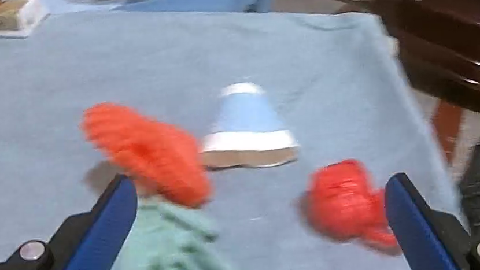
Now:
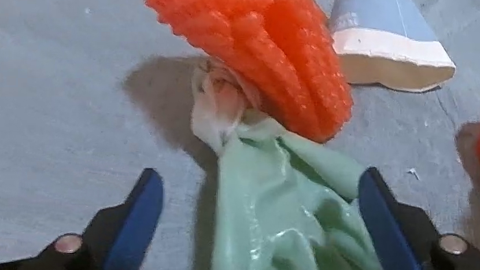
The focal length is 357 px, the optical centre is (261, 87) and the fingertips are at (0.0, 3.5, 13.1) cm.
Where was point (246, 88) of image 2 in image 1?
[143, 180]
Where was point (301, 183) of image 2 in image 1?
[171, 228]
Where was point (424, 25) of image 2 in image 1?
[275, 120]
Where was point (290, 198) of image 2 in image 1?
[163, 235]
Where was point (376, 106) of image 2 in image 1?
[237, 179]
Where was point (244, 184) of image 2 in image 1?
[135, 228]
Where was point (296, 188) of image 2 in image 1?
[167, 230]
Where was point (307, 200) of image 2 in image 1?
[174, 237]
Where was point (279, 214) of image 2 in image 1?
[155, 242]
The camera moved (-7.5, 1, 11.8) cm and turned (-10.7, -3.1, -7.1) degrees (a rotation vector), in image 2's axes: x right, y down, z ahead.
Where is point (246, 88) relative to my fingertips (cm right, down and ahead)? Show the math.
Match in image 1: (143, 180)
Lens distortion: too large to triangulate
Depth ≈ 14.3 cm
Right of the camera = (x - centre x) · depth / focal length = (246 - 261) · 14.3 / 357 = -0.6 cm
Down from the camera = (y - centre y) · depth / focal length = (88 - 87) · 14.3 / 357 = 0.0 cm
From the fingertips = (right, down, depth) - fingertips = (-0.6, 0.0, 14.3) - (0.0, 3.5, 13.1) = (-0.6, -3.5, 1.2) cm
Between the fingers? no
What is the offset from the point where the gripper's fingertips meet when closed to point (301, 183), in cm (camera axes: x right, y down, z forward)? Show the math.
Match in image 1: (171, 228)
Lens distortion: too large to triangulate
Depth ≈ 12.9 cm
Right of the camera = (x - centre x) · depth / focal length = (301 - 261) · 12.9 / 357 = 1.4 cm
Down from the camera = (y - centre y) · depth / focal length = (183 - 87) · 12.9 / 357 = 3.5 cm
From the fingertips = (right, down, depth) - fingertips = (1.4, 3.5, 12.9) - (0.0, 3.5, 13.1) = (1.4, 0.0, -0.2) cm
Between the fingers? yes
